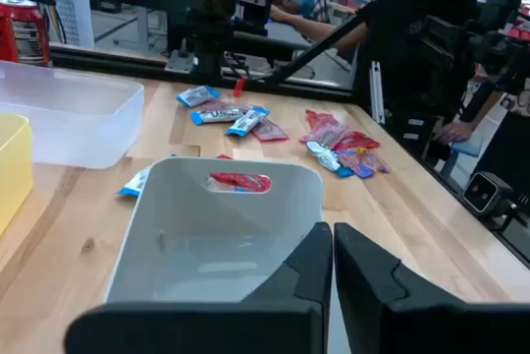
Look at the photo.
**Scanning the camera image from right to left, does the red candy packet at <267, 132> show up later than the gripper?**
Yes

**Relative to the red candy packet at <267, 132>, is a rightward gripper move in the camera view a move toward or away from it?**
Away from

**Cutting the print down the middle and keeping only the right piece, would you still have most of the shallow yellow plastic bin at <10, 175>?**
No

